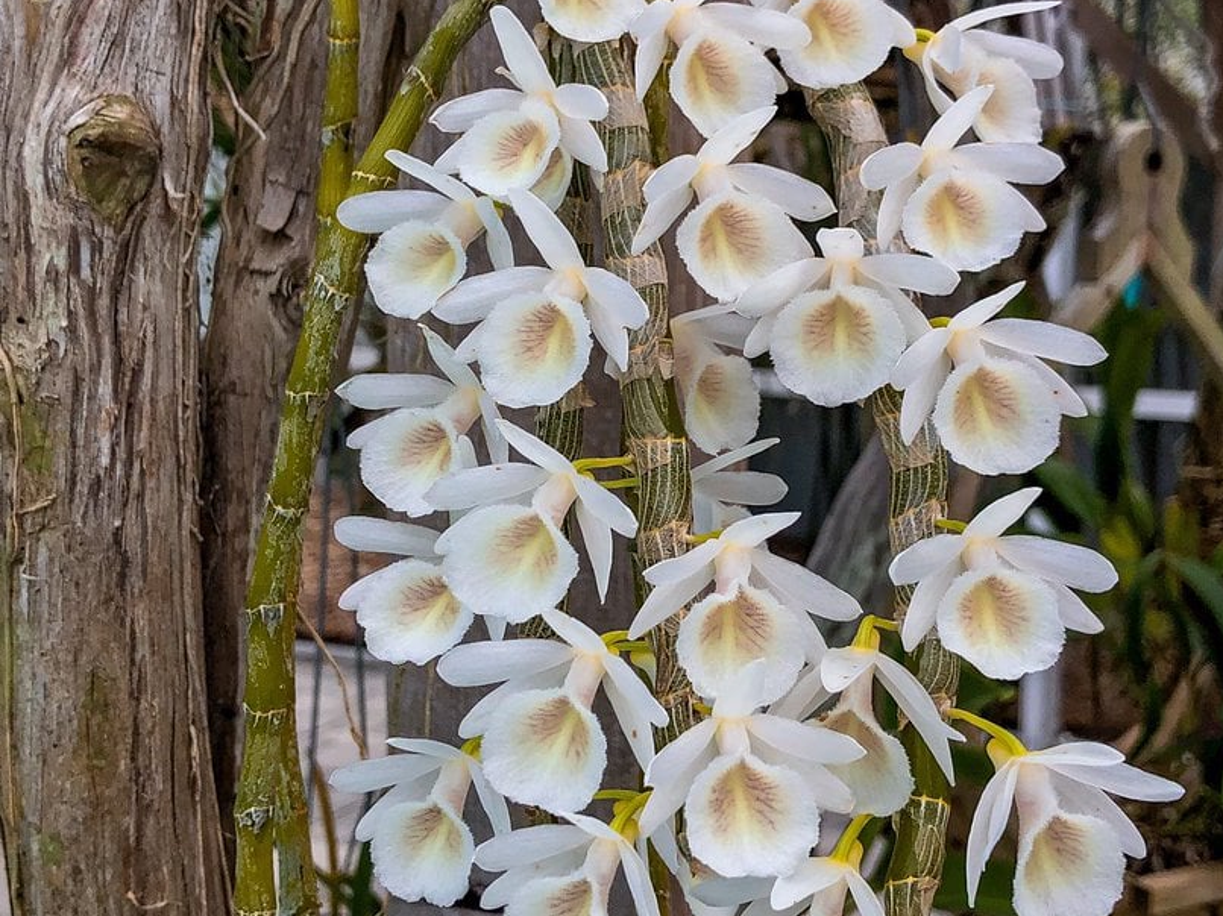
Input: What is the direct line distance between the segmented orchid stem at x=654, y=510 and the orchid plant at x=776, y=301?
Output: Looks like 0.077m.
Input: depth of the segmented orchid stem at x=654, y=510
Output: Estimated at 0.583m.
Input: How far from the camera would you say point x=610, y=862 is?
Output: 0.583m.
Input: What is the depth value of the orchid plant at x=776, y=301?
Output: 0.568m.
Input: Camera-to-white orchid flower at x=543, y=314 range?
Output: It's 0.581m away.
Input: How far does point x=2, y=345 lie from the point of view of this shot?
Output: 0.743m or so.
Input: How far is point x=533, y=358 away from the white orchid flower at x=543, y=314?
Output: I get 0.015m.
